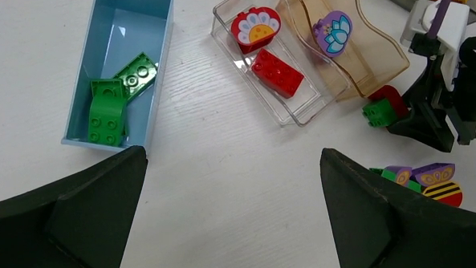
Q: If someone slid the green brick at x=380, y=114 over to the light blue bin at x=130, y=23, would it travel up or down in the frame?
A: Up.
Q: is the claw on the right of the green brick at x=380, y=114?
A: Nope.
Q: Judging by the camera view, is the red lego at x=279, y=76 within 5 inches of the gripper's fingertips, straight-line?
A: Nope.
